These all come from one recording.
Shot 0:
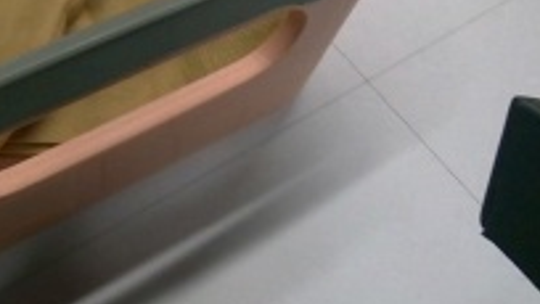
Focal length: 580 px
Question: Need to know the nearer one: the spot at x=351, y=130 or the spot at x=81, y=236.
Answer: the spot at x=81, y=236

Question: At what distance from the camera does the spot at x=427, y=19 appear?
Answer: ~24.0 centimeters

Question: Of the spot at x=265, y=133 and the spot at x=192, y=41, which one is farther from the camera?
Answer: the spot at x=265, y=133

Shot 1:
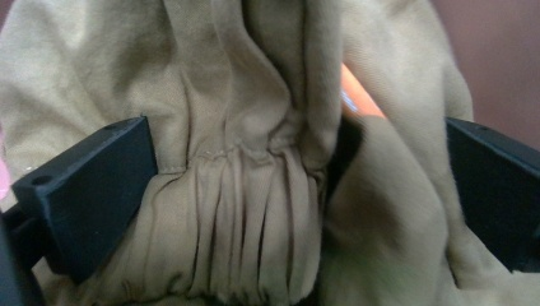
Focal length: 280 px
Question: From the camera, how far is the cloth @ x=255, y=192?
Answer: ~7.4 centimeters

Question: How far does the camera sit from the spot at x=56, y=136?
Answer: ~8.7 centimeters

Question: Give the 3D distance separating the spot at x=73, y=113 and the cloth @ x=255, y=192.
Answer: ~6.3 centimeters

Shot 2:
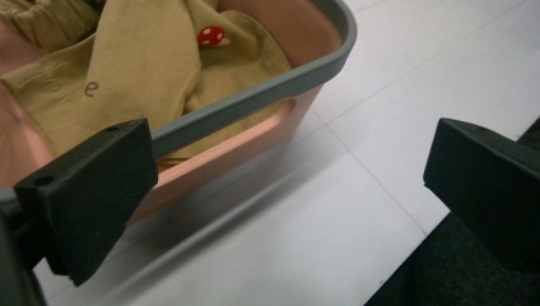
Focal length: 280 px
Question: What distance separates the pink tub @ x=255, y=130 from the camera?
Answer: ~14.6 centimeters

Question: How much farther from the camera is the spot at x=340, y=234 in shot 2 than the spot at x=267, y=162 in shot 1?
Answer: 10.6 centimeters

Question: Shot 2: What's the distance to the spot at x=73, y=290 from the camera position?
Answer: ~14.6 centimeters

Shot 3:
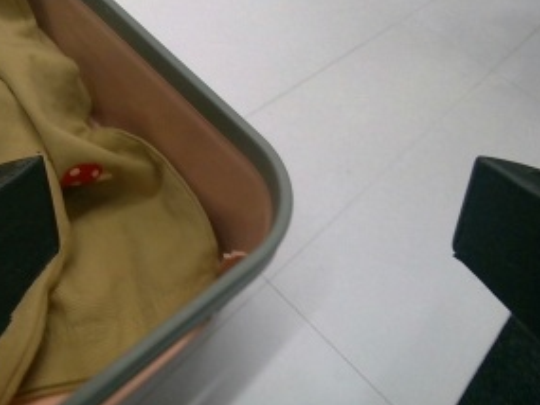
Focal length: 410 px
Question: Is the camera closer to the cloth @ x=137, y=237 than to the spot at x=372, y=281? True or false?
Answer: true

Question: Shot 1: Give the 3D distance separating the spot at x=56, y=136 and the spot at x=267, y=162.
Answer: ~6.9 centimeters

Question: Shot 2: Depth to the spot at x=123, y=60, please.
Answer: ~16.0 centimeters

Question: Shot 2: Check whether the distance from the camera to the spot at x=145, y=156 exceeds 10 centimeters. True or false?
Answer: false

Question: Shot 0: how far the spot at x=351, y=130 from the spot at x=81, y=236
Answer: ~9.9 centimeters

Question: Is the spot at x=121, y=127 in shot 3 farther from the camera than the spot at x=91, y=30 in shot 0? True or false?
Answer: true

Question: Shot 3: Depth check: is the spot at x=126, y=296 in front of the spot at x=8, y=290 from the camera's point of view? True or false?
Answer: false

